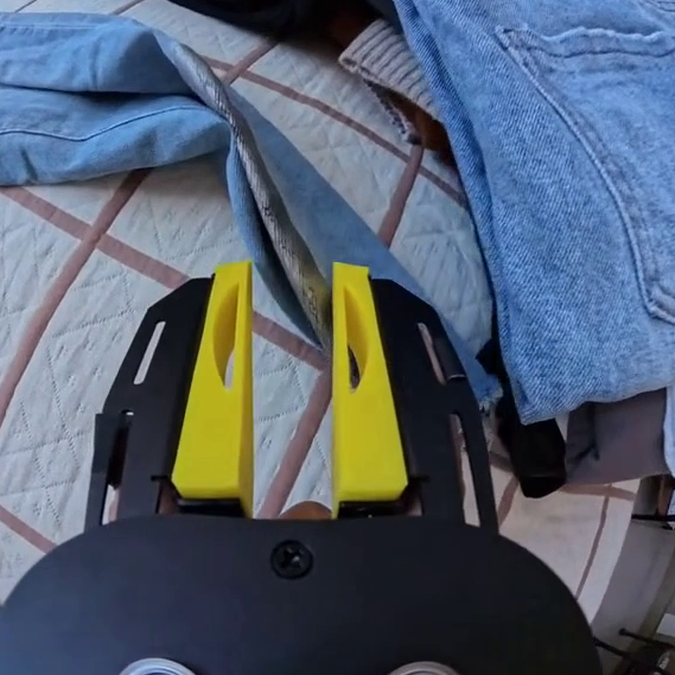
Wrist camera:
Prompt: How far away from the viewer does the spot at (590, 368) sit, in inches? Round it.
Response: ~4 inches

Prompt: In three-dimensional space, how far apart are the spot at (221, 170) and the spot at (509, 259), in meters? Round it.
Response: ~0.19 meters

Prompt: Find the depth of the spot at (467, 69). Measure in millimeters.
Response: ~115 millimeters

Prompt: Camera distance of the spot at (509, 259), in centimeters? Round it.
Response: ~13 centimeters

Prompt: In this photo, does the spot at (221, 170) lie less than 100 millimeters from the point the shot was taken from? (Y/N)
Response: N

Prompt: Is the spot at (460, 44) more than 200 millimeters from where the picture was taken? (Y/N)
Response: N

